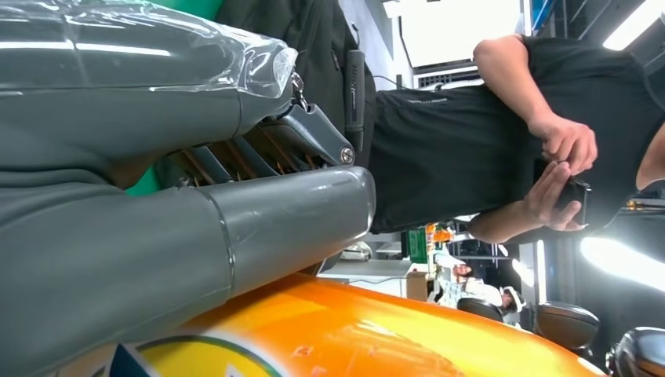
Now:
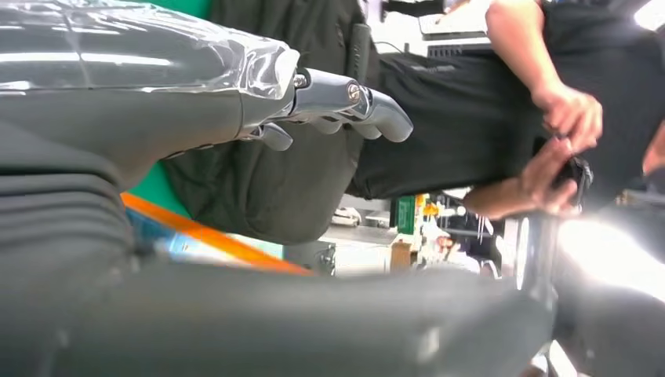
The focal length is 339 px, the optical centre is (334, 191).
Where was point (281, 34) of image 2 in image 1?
hidden
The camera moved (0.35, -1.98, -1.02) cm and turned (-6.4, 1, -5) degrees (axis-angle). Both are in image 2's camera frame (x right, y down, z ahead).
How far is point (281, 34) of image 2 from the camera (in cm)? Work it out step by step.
Match in image 1: hidden, so can't triangulate
Estimated depth ≈ 38.3 cm
